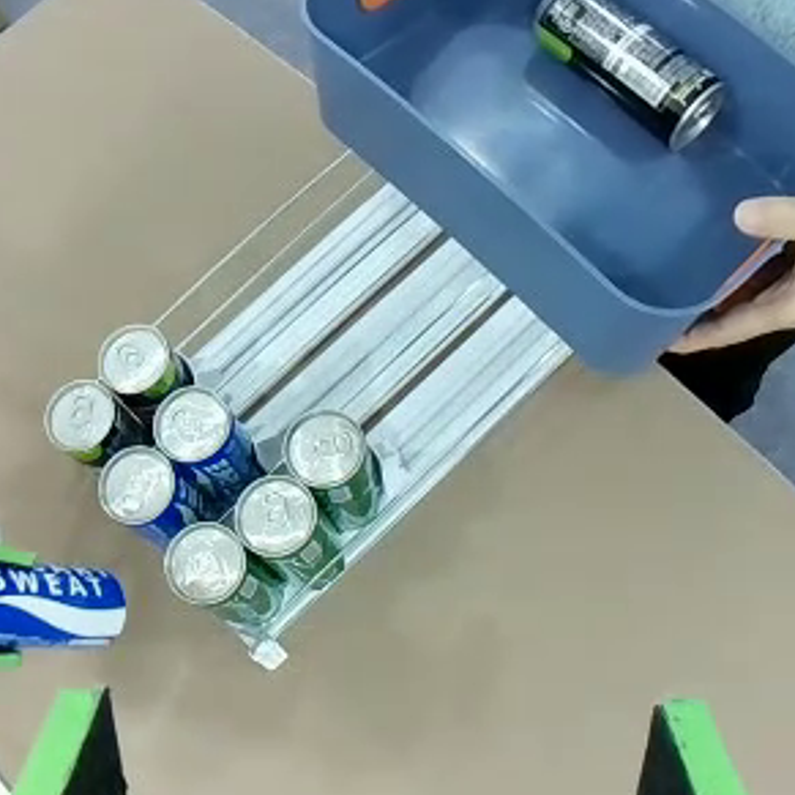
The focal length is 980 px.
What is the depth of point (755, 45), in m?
0.498
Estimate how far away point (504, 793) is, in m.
0.673
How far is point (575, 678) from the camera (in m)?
0.690
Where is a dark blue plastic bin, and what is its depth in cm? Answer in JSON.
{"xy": [605, 228], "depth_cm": 56.6}
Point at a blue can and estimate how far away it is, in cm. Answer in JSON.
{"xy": [198, 433], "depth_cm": 62.3}
